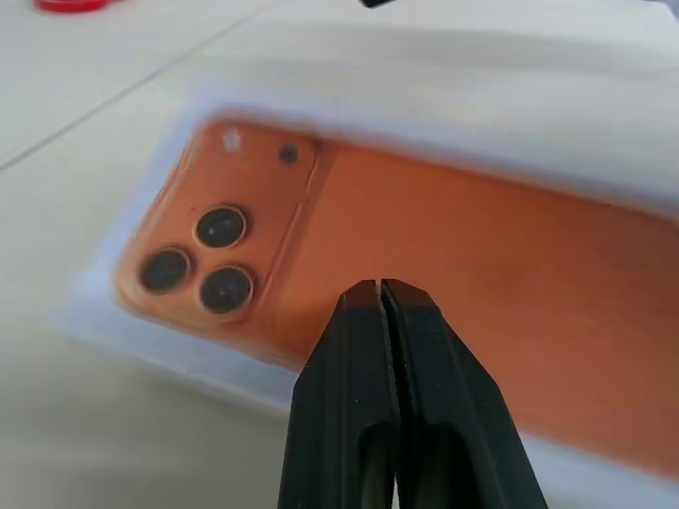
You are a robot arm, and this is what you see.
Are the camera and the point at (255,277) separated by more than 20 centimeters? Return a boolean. false
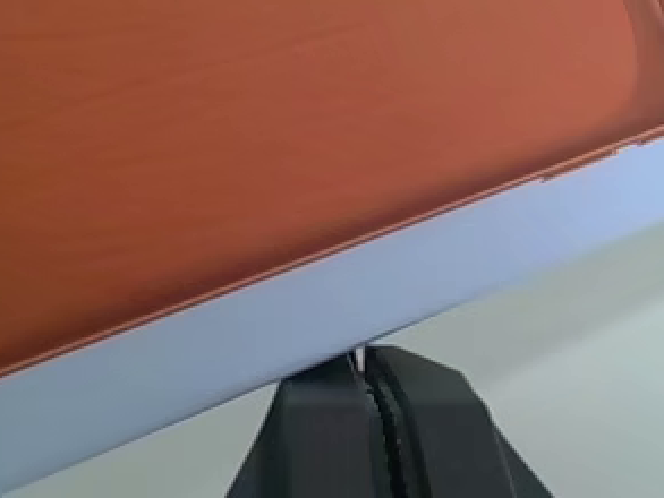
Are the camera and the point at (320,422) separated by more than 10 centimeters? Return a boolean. false
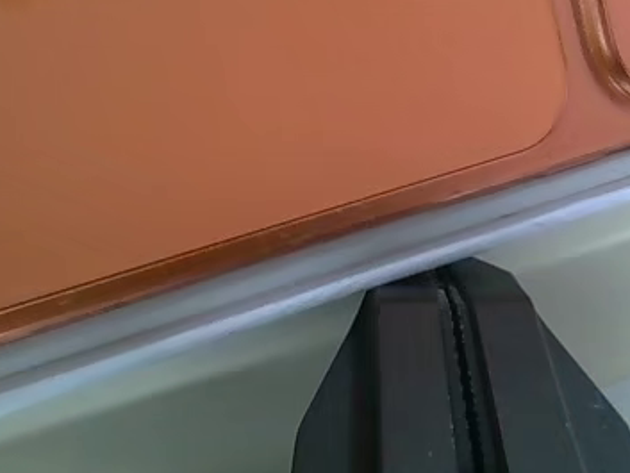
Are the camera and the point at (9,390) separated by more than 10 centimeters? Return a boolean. false
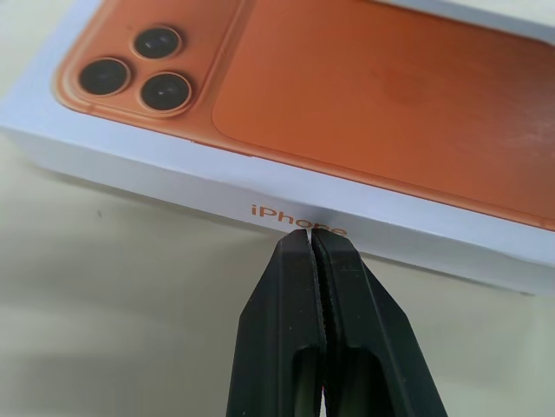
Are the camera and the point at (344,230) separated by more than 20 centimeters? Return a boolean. false
